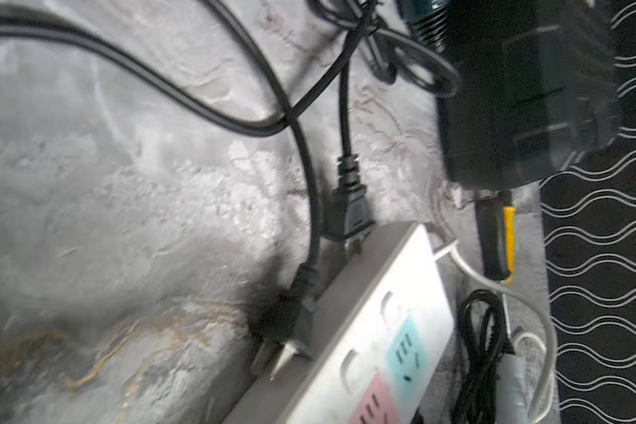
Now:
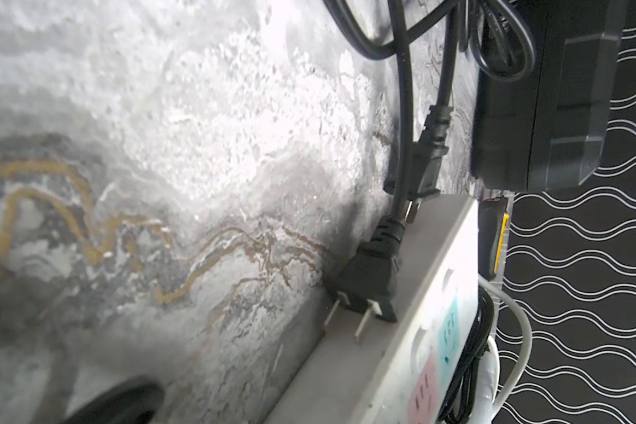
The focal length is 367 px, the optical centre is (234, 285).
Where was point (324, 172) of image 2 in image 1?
[231, 243]
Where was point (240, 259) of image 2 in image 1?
[148, 337]
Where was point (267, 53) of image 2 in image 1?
[144, 176]
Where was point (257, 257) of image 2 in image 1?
[167, 331]
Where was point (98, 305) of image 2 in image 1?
[13, 401]
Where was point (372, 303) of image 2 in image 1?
[284, 344]
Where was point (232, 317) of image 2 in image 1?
[148, 385]
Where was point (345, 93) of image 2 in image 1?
[242, 173]
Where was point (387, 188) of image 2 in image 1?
[317, 233]
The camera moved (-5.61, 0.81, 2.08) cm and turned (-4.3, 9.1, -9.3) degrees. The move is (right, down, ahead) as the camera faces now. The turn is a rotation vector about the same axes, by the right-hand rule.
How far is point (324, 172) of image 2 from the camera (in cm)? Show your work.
Match in image 1: (231, 243)
Lens distortion: small, but non-square pixels can throw off triangulation
Depth by eye ~ 13.6 cm
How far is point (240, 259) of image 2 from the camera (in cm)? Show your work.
Match in image 1: (148, 337)
Lens distortion: small
Corrected for the turn = (148, 337) rotated by (4.3, -9.1, 9.3) degrees = (79, 291)
Disparity in x = 79 - 240 = -161 px
Pixels from centre = 79 - 234 = -155 px
Depth = (focal length * move right - pixels from centre * move ahead) / disparity = (367 * (-5.61) - (-155) * 2.08) / (-161) = (-2058.87 - (-322.4)) / (-161) = -1736.47 / (-161) = 10.8 cm
